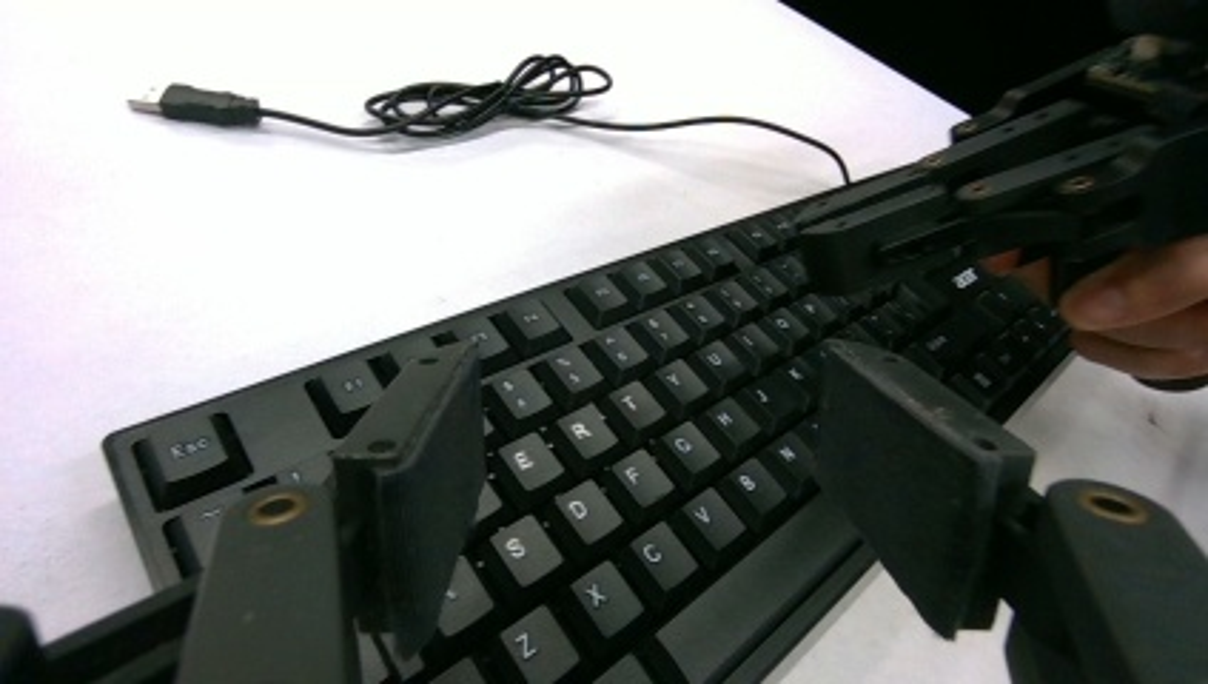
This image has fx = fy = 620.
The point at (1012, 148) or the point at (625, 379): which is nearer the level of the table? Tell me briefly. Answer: It's the point at (625, 379).
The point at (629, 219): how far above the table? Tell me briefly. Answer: Its height is 0.0 centimeters.
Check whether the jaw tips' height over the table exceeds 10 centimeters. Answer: no
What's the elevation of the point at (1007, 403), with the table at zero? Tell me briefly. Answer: Its height is 1.5 centimeters.
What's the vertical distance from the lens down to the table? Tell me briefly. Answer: It's 15.9 centimeters up.
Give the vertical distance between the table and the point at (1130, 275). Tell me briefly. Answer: It's 8.9 centimeters up.
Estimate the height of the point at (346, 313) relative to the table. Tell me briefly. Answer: Its height is 0.0 centimeters.
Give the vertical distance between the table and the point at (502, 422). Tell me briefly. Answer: It's 1.9 centimeters up.
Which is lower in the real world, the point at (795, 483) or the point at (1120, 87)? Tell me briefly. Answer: The point at (795, 483) is lower.
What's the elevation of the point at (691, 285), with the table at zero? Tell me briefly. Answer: It's 2.0 centimeters up.
